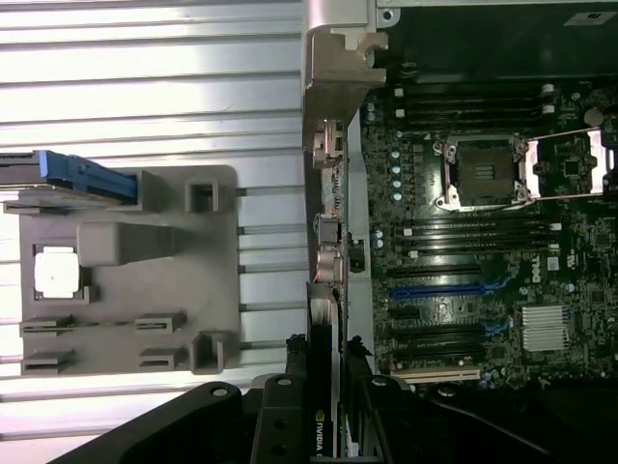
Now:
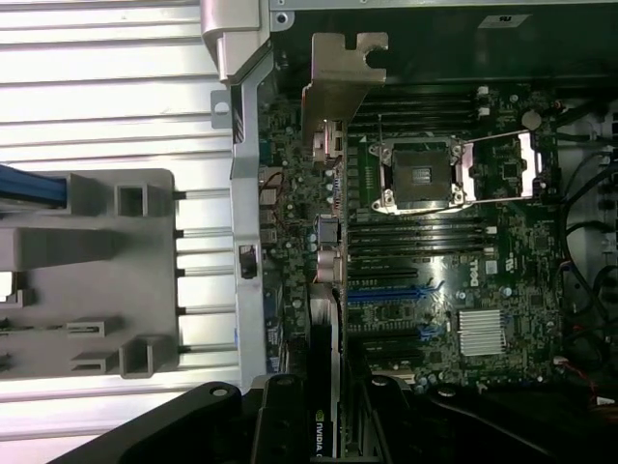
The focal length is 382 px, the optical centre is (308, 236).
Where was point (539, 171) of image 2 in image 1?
[611, 168]
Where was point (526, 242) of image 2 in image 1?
[587, 238]
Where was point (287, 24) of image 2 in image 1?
[392, 21]
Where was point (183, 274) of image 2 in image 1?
[244, 270]
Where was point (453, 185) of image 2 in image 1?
[516, 182]
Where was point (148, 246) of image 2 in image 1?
[211, 243]
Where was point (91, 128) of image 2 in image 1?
[154, 125]
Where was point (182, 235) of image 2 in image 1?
[243, 232]
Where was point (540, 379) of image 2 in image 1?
[603, 375]
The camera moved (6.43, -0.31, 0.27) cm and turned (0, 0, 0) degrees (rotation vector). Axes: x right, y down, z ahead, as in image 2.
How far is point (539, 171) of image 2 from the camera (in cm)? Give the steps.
Same point in image 1: (611, 168)
Lens distortion: small
With the camera's turn undone = (611, 168) rotated by (0, 0, 0) degrees = (611, 168)
Disparity in x = 611 - 539 = 72 px
Pixels from centre = 611 - 308 = 303 px
Depth = (focal length * move right - pixels from centre * move ahead) / disparity = (382 * 6.43 - 303 * 0.27) / 72 = (2456.26 - 81.81) / 72 = 2374.45 / 72 = 33.0 cm
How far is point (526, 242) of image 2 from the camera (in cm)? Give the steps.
Same point in image 1: (587, 238)
Lens distortion: small
With the camera's turn undone = (587, 238) rotated by (0, 0, 0) degrees = (587, 238)
Disparity in x = 587 - 526 = 61 px
Pixels from centre = 587 - 308 = 279 px
Depth = (focal length * move right - pixels from centre * move ahead) / disparity = (382 * 6.43 - 279 * 0.27) / 61 = (2456.26 - 75.33) / 61 = 2380.93 / 61 = 39.0 cm
